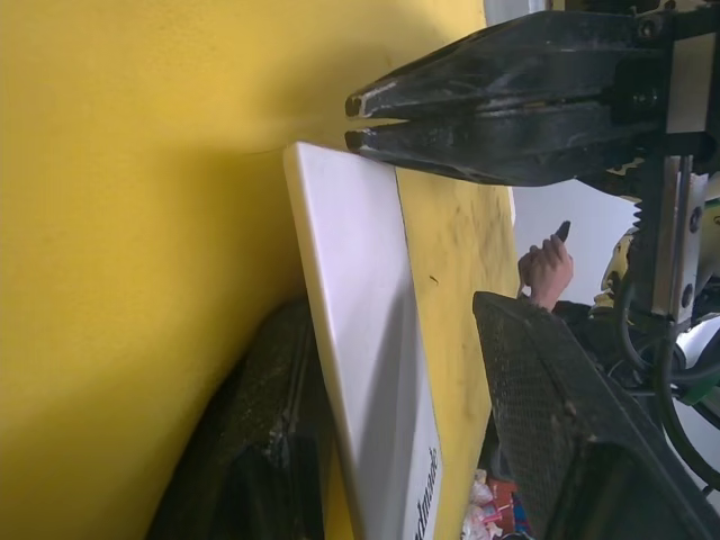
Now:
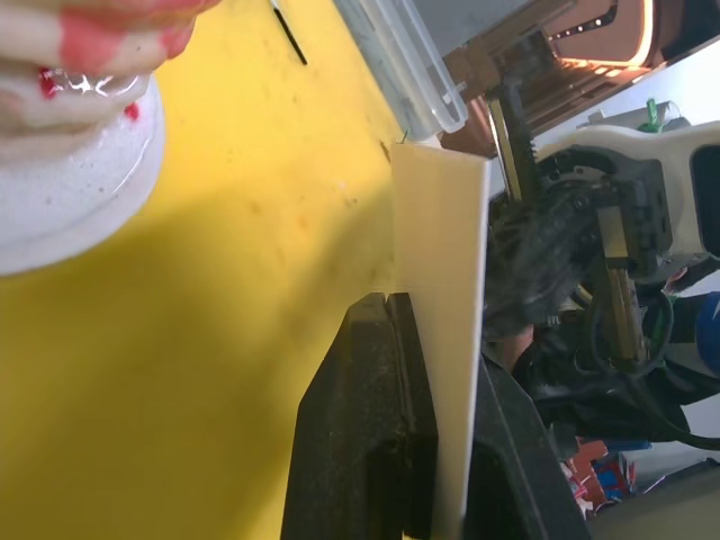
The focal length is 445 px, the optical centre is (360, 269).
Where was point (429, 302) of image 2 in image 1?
moved
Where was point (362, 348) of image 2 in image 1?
on the gripper
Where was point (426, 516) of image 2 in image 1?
on the gripper
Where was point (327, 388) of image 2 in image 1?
on the gripper
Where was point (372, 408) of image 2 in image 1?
on the gripper
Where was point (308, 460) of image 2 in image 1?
on the gripper
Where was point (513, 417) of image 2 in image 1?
on the gripper
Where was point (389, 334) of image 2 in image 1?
on the gripper
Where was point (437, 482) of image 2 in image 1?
on the gripper
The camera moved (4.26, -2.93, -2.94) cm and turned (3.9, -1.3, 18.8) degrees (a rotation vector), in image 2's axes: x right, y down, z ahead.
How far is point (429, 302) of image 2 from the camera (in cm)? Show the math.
Match in image 1: it moved, so can't triangulate
Depth by eye ≈ 6.5 cm
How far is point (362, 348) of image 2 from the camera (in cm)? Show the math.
Match in image 1: it moves with the camera, so can't triangulate
Depth by eye ≈ 6.8 cm
